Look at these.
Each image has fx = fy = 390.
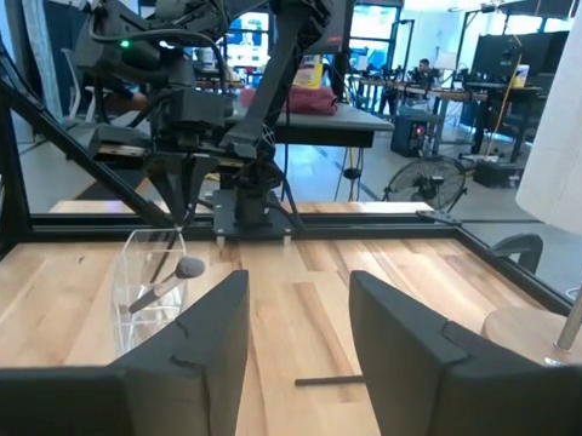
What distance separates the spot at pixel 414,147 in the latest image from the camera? approximately 4.61 m
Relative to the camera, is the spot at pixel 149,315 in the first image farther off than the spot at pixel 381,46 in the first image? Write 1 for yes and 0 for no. 0
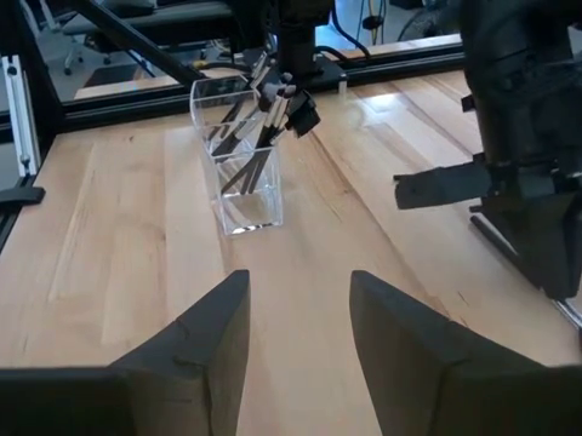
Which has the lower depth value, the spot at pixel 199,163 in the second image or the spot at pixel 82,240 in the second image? the spot at pixel 82,240 in the second image
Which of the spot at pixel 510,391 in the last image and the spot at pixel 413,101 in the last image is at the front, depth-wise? the spot at pixel 510,391 in the last image
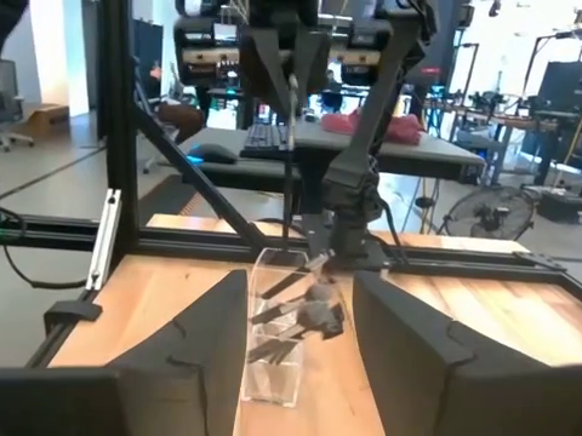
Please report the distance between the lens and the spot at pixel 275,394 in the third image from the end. approximately 0.36 m
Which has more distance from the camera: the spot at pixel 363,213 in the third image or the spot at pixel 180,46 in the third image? the spot at pixel 363,213 in the third image
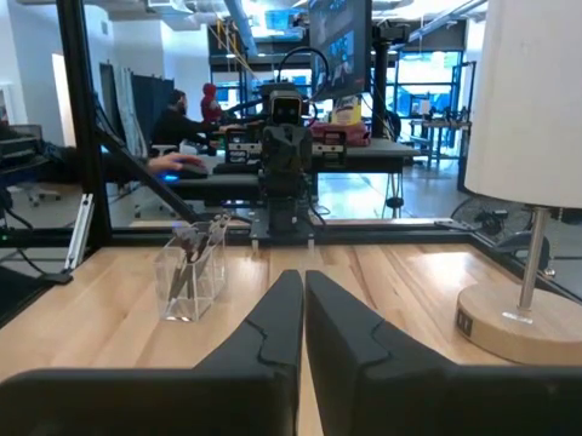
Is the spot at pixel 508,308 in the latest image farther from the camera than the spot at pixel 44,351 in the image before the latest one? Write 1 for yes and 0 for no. 1
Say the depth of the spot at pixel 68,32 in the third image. approximately 5.04 m
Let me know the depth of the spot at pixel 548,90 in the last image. approximately 0.37 m
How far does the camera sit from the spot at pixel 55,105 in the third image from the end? approximately 0.52 m
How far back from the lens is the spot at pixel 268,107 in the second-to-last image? approximately 0.30 m
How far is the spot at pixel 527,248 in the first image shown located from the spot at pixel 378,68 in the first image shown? approximately 4.67 m
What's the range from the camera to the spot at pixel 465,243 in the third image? approximately 0.81 m
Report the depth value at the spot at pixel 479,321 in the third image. approximately 0.57 m
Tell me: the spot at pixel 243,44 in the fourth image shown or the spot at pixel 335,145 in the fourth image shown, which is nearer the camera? the spot at pixel 335,145 in the fourth image shown
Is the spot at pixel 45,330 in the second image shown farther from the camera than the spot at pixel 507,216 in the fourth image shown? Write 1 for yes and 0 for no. 0
